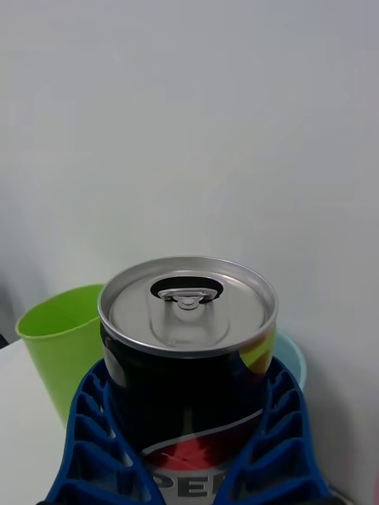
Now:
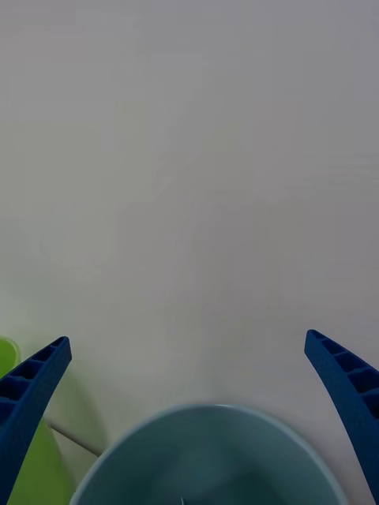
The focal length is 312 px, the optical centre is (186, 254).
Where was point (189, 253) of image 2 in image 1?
[225, 220]
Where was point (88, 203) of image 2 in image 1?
[167, 190]
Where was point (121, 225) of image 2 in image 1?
[186, 204]
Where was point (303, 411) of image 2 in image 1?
[296, 328]
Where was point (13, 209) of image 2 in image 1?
[120, 196]
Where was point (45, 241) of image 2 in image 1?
[139, 217]
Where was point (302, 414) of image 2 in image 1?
[296, 330]
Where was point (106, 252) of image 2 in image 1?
[176, 222]
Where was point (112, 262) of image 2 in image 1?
[180, 229]
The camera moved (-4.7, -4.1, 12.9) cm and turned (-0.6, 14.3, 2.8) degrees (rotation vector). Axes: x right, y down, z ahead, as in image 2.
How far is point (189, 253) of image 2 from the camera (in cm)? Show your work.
Same point in image 1: (225, 220)
Lens distortion: small
Without the rotation = (225, 220) rotated by (0.6, -14.3, -2.8) degrees = (145, 217)
Parallax in x = 145 - 189 = -44 px
Pixels from centre = 145 - 186 = -41 px
Depth = (focal length × move right - pixels from centre × move ahead) / parallax = (312 × (-4.7) - (-41) × 12.9) / (-44) = (-1466.4 - (-528.9)) / (-44) = -937.5 / (-44) = 21.3 cm
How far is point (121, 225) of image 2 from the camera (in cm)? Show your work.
Same point in image 1: (186, 204)
Lens distortion: small
Without the rotation = (186, 204) rotated by (0.6, -14.3, -2.8) degrees = (104, 201)
Parallax in y = 201 - 225 = -24 px
Pixels from centre = 201 - 254 = -53 px
Depth = (focal length × move down - pixels from centre × move ahead) / parallax = (312 × (-4.1) - (-53) × 12.9) / (-24) = (-1279.2 - (-683.7)) / (-24) = -595.5 / (-24) = 24.8 cm
